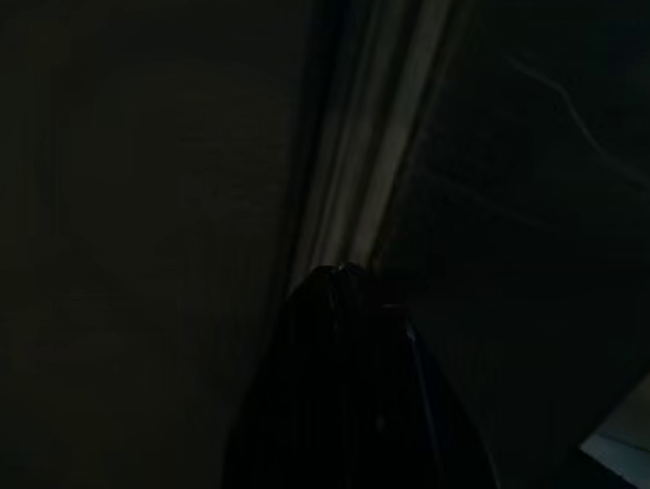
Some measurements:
please estimate depth for the spot at pixel <504, 202>
Use a full sentence. The distance between the camera and the spot at pixel <504, 202> comes out to 0.108 meters.
Depth of the spot at pixel <427, 350> from the viewer? Use a full sentence. The distance from the camera to the spot at pixel <427, 350> is 0.091 meters.
i need the depth for the spot at pixel <325, 52>
Use a full sentence. The camera is separated from the spot at pixel <325, 52> by 0.097 meters.
